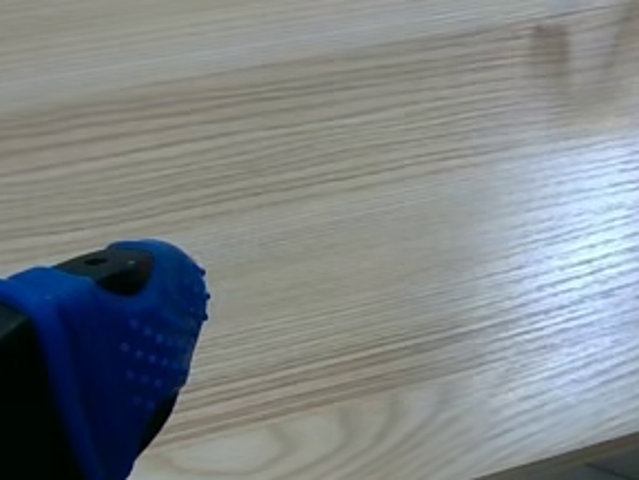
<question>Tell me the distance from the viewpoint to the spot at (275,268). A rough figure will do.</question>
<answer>Approximately 32cm.</answer>
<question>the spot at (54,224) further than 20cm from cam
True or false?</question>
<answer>True</answer>
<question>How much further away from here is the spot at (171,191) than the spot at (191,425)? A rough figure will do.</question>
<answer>That's about 6cm.</answer>
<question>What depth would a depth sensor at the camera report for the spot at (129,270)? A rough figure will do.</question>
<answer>Somewhere near 10cm.</answer>
